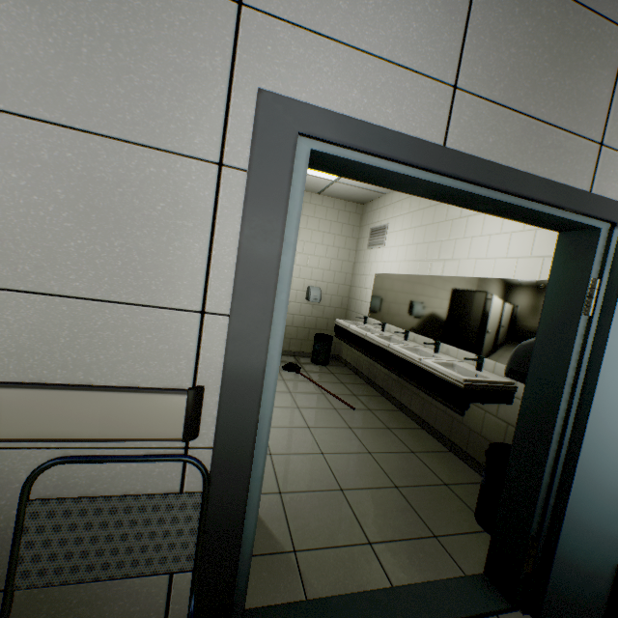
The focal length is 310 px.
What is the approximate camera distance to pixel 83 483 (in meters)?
1.02

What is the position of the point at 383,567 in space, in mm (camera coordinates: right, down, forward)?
(444, 1531, 1832)

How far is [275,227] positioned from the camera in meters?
1.06

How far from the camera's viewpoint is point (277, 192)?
41.1 inches

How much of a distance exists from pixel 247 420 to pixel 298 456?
6.45 feet

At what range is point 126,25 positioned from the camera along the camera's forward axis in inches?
35.2

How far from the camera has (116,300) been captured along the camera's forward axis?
98 cm

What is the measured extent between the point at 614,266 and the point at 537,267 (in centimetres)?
135

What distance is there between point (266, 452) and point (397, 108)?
1376 mm

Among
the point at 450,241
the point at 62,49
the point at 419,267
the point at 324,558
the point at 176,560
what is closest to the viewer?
the point at 62,49

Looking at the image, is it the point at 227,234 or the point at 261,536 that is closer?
the point at 227,234

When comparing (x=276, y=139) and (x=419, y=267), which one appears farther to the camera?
(x=419, y=267)

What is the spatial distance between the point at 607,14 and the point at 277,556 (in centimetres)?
312

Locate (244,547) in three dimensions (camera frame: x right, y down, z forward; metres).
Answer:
(-0.25, 0.94, 1.21)

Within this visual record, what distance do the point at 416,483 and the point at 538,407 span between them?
57.5 inches

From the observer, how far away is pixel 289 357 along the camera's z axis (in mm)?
6227

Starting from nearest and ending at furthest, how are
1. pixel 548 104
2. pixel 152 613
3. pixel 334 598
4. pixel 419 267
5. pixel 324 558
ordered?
pixel 152 613 → pixel 548 104 → pixel 334 598 → pixel 324 558 → pixel 419 267

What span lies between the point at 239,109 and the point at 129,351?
0.86 meters

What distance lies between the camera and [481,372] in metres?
2.95

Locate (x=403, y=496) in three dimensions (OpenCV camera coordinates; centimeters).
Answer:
(76, 151, 249)

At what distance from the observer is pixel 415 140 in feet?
3.77

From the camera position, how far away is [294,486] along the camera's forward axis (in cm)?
243

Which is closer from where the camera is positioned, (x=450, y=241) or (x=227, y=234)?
(x=227, y=234)
